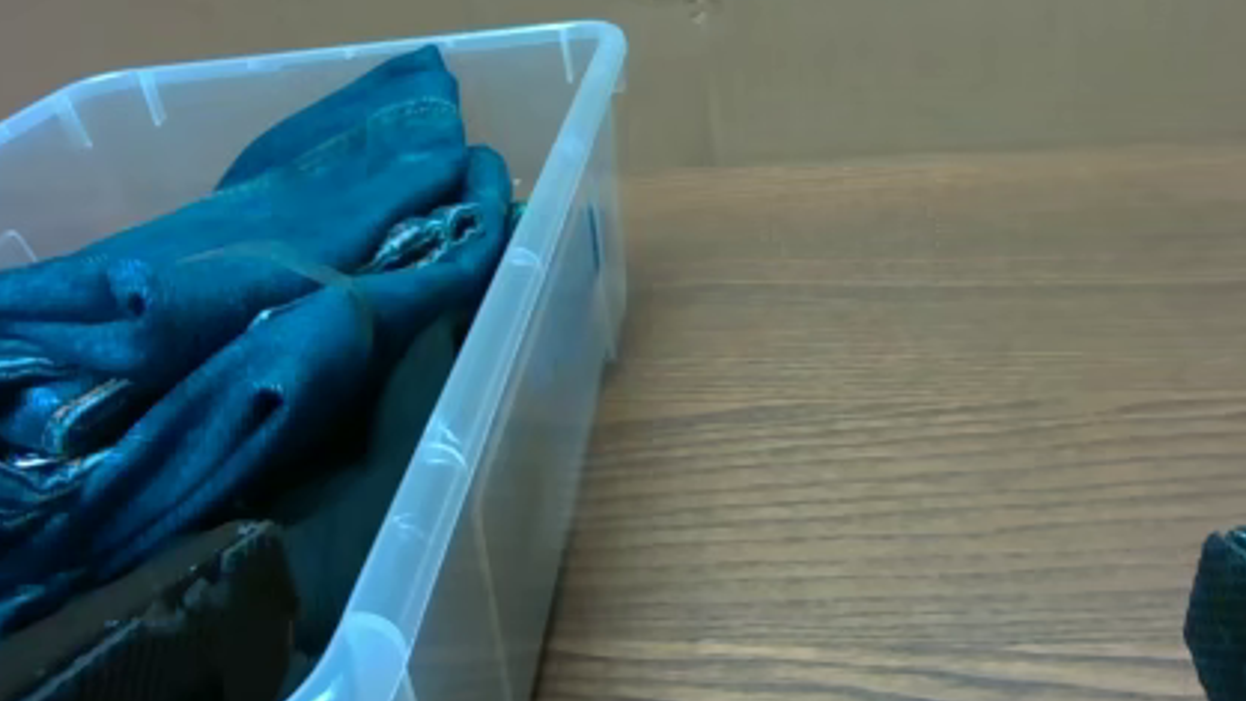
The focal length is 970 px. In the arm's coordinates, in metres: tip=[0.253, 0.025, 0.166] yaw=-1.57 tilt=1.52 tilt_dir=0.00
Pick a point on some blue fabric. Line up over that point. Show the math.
Blue fabric: at (55, 404)
Going straight down, the gripper lands: below the image
Offset right in the image ≈ -0.165 m
Offset up in the image ≈ 0.108 m
Image right, in the arm's axes = (cos(yaw), sin(yaw)) = (cos(-1.57), sin(-1.57)) = (0.001, -1.000)
Image up, in the arm's axes = (-sin(yaw), cos(yaw)) = (1.000, 0.001)
Move = offset right · image right + offset up · image up = -0.165 · (0.001, -1.000) + 0.108 · (1.000, 0.001) = (0.108, 0.165) m
Target = tip + move = (0.253, 0.025) + (0.108, 0.165) = (0.361, 0.190) m
Distance to move = √(0.108² + 0.165²) = 0.197 m
Already lined up (within 0.02 m)? 0.197 ≥ 0.02, so no
